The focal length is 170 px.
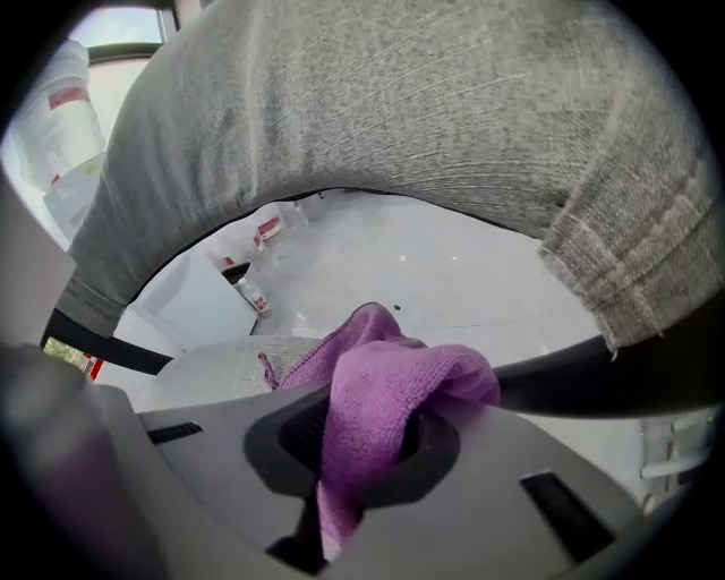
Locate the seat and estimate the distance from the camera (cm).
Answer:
(216, 364), 15.0 cm

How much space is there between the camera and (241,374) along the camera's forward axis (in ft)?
0.455

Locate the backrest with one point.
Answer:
[397, 103]

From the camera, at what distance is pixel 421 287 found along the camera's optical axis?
74.1 centimetres

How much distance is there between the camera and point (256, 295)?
68.4 centimetres

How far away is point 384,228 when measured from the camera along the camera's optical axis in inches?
44.28

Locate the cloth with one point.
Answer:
(391, 391)

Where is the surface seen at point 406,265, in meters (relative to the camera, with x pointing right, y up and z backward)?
(0.242, 0.146, -0.853)

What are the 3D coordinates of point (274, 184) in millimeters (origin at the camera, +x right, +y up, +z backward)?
(-70, 92, -120)

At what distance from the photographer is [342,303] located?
0.759 m

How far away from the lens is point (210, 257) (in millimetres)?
711

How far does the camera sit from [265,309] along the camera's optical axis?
73.5cm

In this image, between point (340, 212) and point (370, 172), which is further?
point (340, 212)

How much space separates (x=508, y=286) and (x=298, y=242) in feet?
4.263

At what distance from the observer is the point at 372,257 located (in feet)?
3.061

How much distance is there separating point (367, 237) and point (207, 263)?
2.868 feet

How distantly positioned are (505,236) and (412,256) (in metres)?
0.727

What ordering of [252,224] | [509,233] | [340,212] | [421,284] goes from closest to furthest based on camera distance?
[421,284] → [252,224] → [509,233] → [340,212]

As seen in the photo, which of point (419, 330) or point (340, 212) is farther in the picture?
point (340, 212)

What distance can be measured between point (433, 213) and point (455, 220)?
18.4 cm
